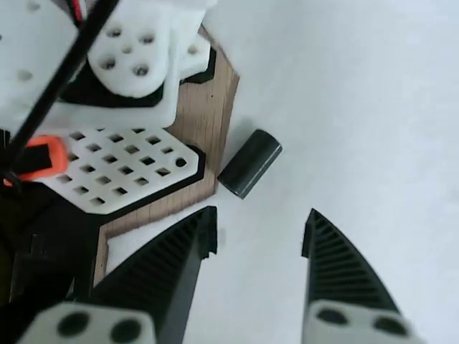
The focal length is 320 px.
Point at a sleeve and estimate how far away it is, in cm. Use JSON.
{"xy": [249, 163], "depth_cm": 16.2}
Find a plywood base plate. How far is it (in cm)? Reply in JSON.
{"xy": [211, 115], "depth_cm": 17.7}
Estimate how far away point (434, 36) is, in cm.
19.6
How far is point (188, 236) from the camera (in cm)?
11.6
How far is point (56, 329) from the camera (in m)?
0.070
